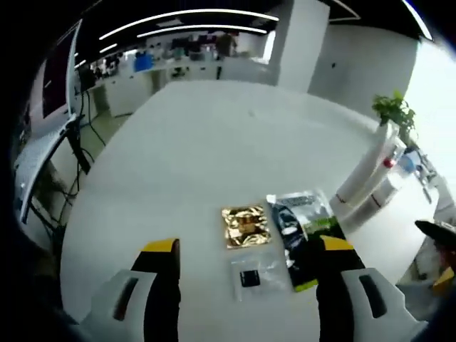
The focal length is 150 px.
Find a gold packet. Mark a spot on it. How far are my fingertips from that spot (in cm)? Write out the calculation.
Where the fingertips would meet: at (239, 233), depth ~ 12.4 cm
Gold packet: at (246, 222), depth ~ 20.9 cm
Forward = object depth - fingertip depth = 20.9 - 12.4 = 8.5 cm
Right of the fingertips ~ 0.8 cm
Down from the fingertips ~ 1.7 cm
Total distance = sqrt(forward**2 + right**2 + down**2) = sqrt(8.5**2 + 0.8**2 + 1.7**2) = 8.7 cm
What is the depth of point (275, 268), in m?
0.166
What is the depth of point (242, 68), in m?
0.920
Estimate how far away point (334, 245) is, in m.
0.083
